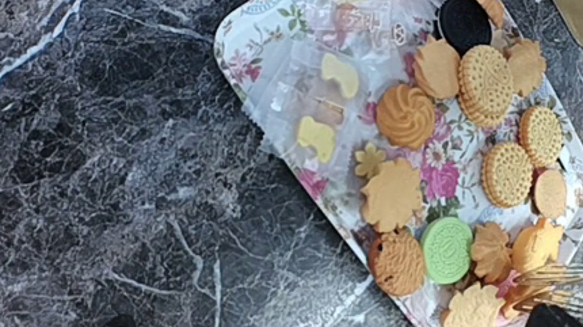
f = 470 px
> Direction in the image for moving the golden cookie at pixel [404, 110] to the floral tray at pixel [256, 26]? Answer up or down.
up
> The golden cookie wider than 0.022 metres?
yes
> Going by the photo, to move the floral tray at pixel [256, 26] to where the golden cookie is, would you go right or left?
right
